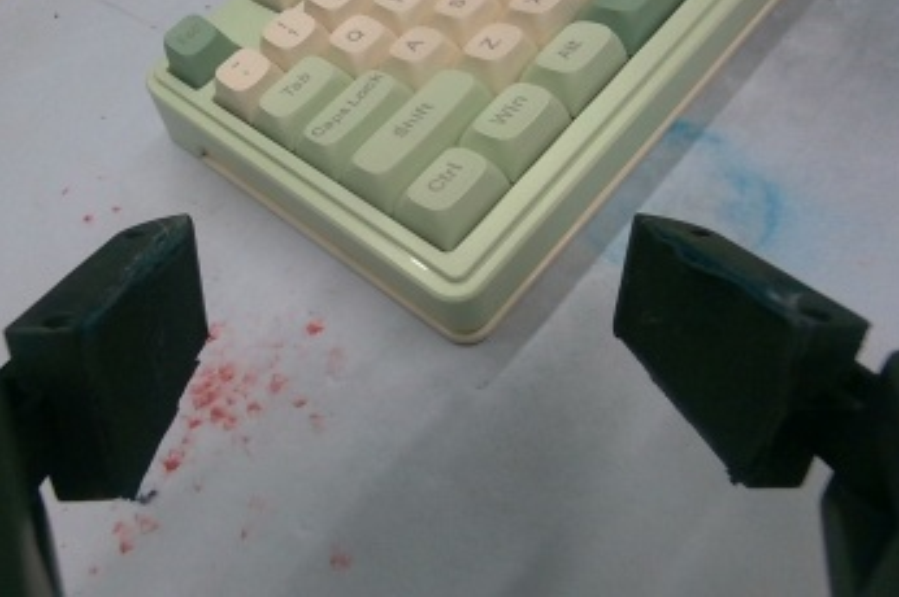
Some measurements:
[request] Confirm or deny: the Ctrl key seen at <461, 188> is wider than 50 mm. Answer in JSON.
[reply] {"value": false}
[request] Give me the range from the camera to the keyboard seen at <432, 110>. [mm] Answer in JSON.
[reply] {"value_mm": 139}
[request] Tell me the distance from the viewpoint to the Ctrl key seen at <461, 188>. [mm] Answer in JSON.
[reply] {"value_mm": 125}
